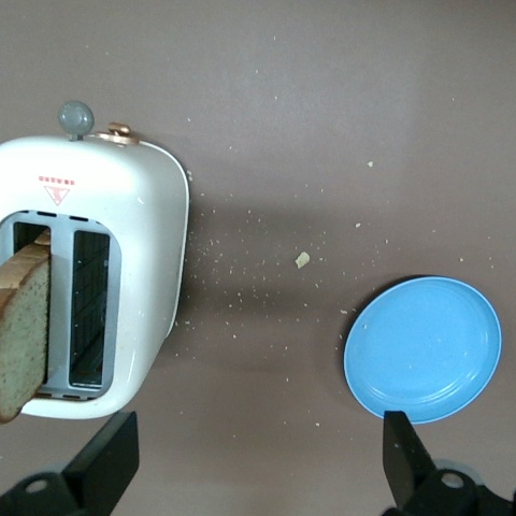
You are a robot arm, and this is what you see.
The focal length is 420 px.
(1) From the camera's point of view, which is nearer: the blue plate at (421, 347) or the small red warning triangle at (56, 195)?
Solution: the small red warning triangle
(2) i wonder if the blue plate at (421, 347) is wider than 17 inches
Reply YES or NO.
Solution: NO
